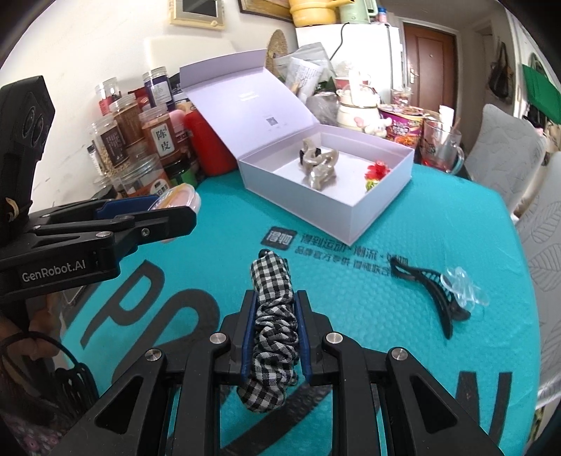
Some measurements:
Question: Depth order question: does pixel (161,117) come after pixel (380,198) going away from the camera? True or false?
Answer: true

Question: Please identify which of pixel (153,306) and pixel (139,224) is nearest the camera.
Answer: pixel (139,224)

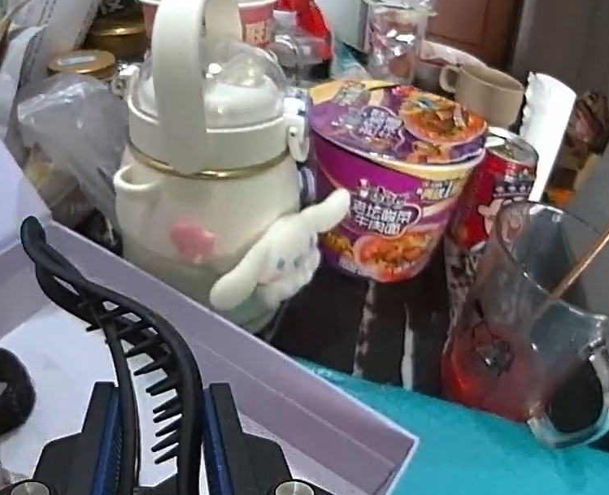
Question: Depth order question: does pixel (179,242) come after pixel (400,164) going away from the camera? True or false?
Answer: false

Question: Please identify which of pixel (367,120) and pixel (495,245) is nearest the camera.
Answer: pixel (495,245)

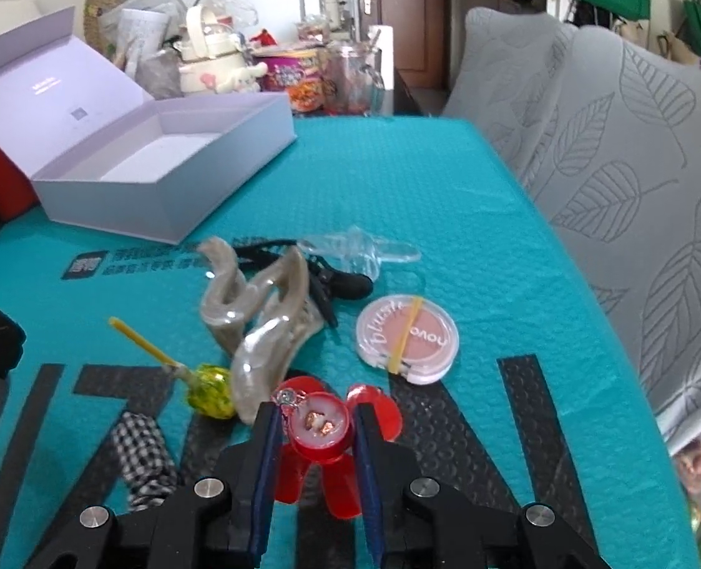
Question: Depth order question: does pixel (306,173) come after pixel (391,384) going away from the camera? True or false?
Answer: true

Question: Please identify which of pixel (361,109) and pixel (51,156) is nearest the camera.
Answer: pixel (51,156)

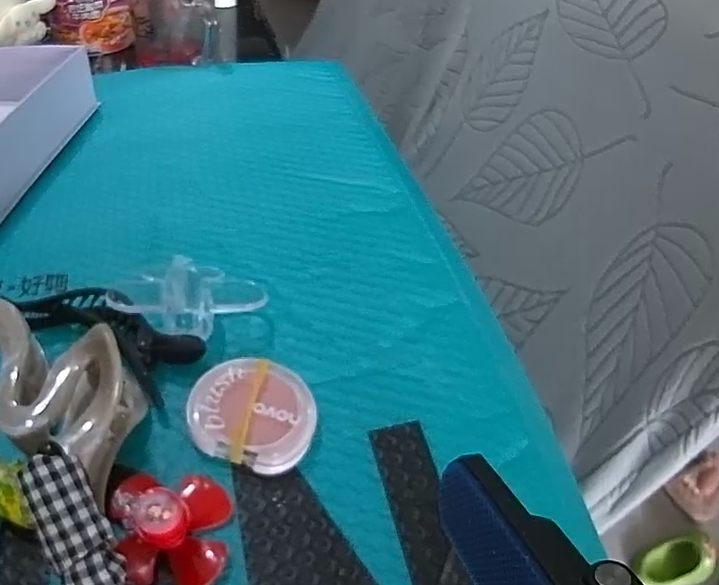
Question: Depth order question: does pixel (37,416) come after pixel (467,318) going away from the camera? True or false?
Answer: false

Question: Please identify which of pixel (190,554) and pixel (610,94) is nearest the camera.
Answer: pixel (190,554)

